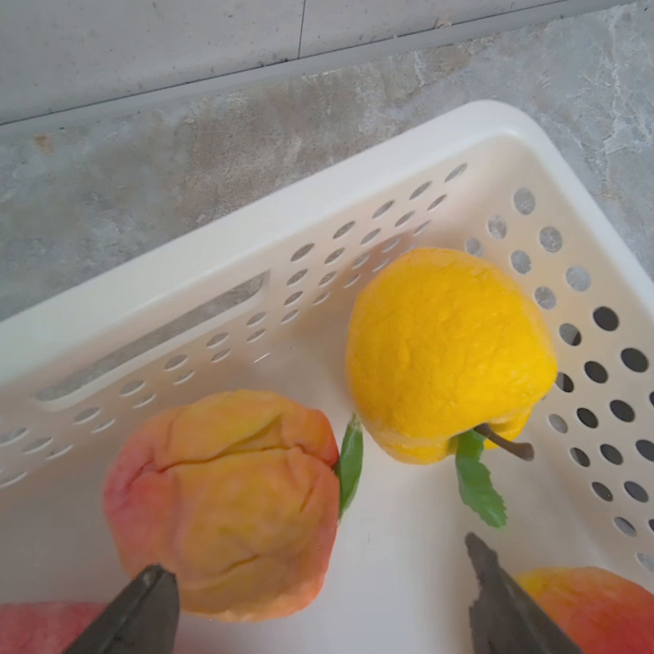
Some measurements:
Question: Let me know if the yellow peach near [450, 351] or the orange-pink peach near [225, 499] is nearer to the fingertips.
Answer: orange-pink peach

Question: Would you say the basket near [497, 120] is left or right of the gripper?
Answer: right

Question: how far till the fingertips are even with the basket near [497, 120]
I need it in mm.
Answer: 71

